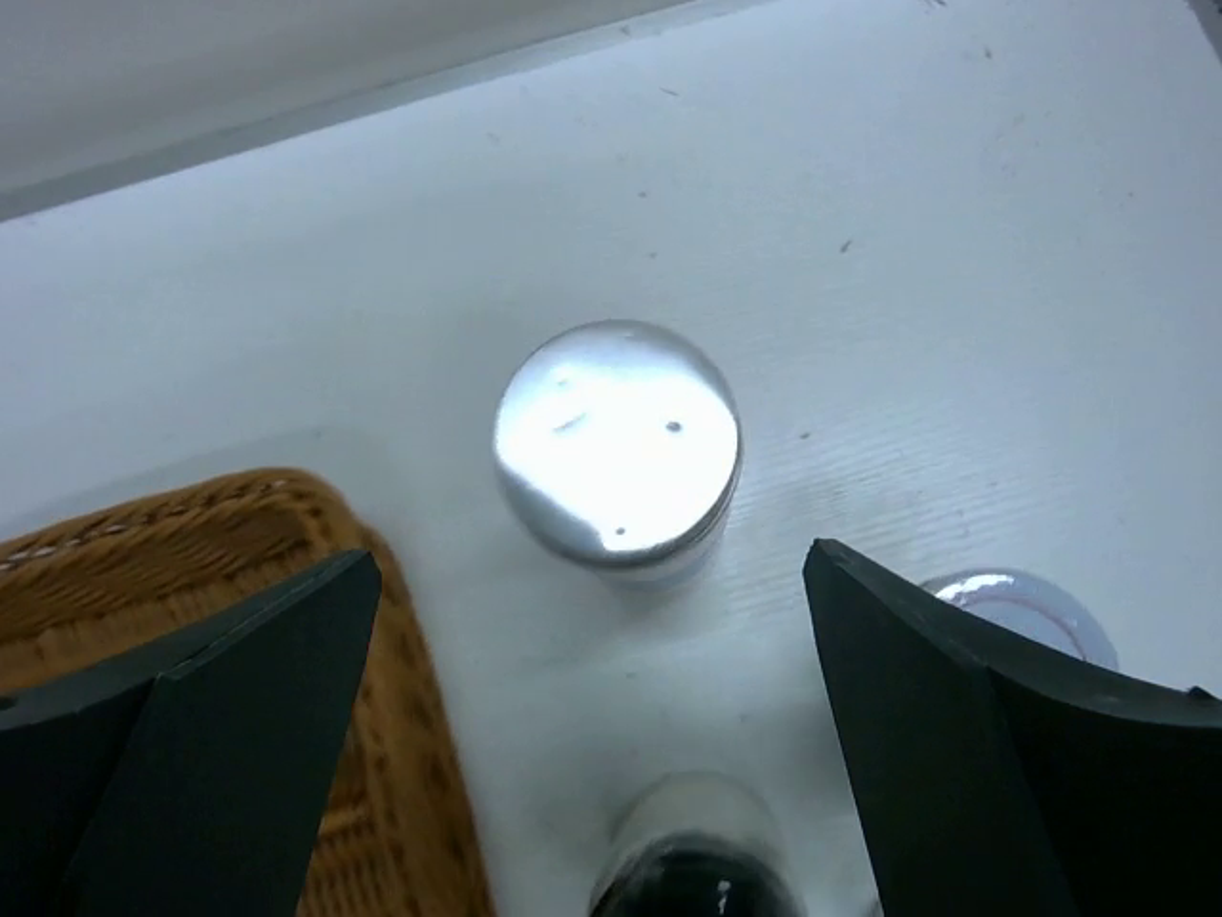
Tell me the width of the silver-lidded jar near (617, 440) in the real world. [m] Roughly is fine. 0.06 m.
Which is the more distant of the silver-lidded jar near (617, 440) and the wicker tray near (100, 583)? The wicker tray.
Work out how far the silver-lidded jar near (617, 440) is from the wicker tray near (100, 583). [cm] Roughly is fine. 25 cm.
